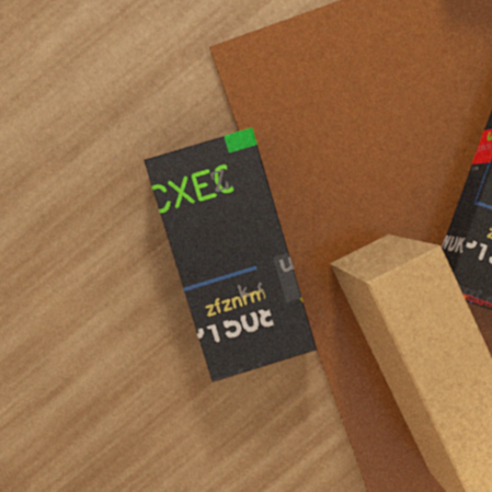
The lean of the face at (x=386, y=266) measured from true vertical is 1°.
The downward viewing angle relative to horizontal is 83°.
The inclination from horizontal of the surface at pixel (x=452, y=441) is 1°.
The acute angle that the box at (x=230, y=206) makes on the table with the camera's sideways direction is 73°.
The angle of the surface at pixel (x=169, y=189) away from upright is 90°.
